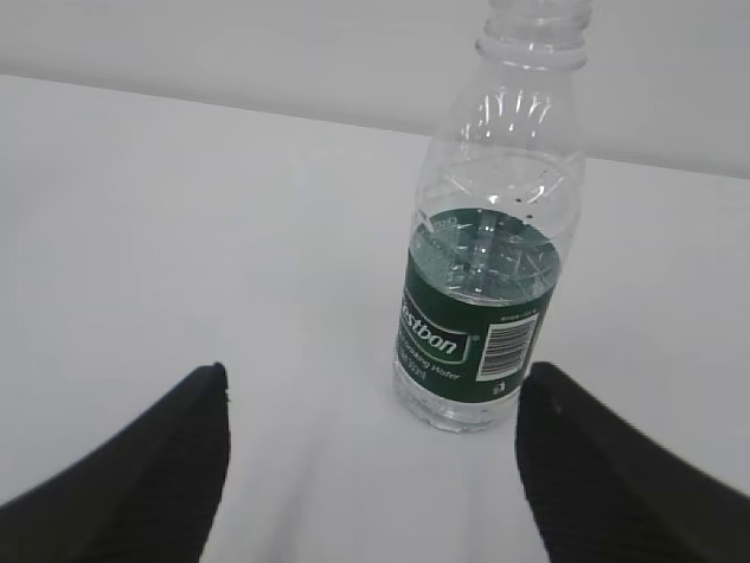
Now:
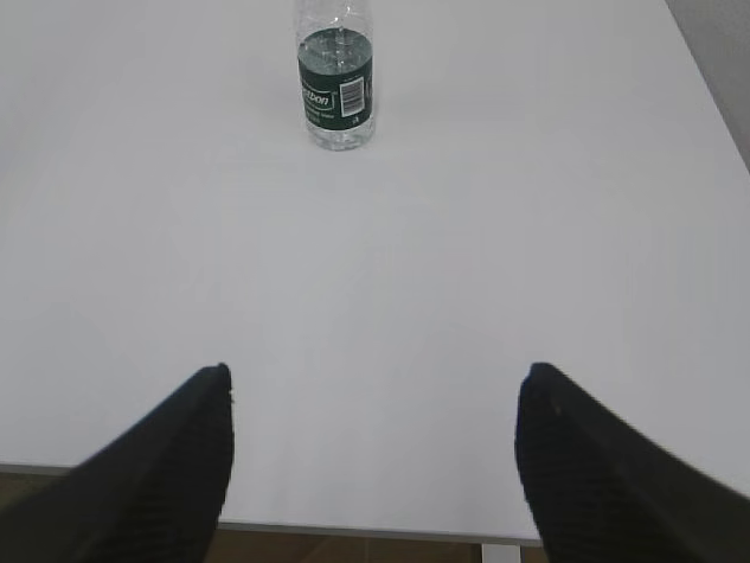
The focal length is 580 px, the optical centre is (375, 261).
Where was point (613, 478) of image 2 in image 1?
on the gripper
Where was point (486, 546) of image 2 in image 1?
out of view
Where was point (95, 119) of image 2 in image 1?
[35, 294]
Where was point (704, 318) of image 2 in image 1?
out of view
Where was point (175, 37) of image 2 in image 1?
[213, 185]
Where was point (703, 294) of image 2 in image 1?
out of view
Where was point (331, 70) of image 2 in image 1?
[478, 294]
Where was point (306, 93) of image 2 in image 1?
[411, 321]
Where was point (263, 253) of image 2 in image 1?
out of view
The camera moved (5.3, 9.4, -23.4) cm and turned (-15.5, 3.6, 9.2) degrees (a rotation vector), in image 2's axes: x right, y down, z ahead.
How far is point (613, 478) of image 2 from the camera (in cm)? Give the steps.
In image 1: it moves with the camera, so can't triangulate
Depth: about 7.9 cm
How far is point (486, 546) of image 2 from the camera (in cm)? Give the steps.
In image 1: out of view, so can't triangulate
Depth: about 32.2 cm
